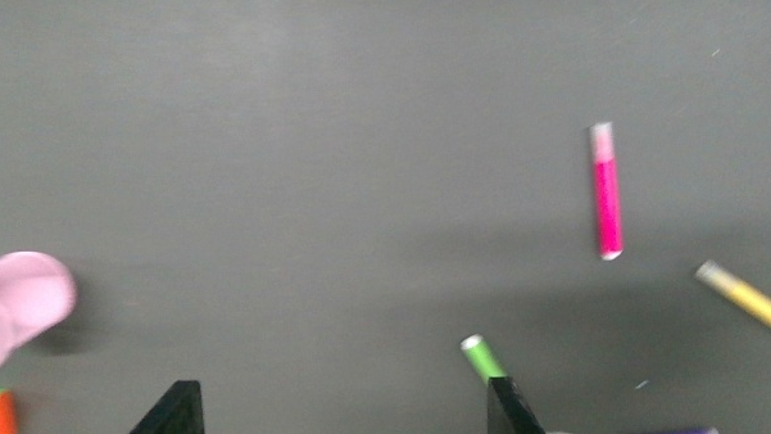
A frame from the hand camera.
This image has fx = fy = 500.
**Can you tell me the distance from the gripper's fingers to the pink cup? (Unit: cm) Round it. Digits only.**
43

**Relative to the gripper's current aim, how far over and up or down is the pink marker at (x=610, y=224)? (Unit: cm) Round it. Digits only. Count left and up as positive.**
(-24, 3)

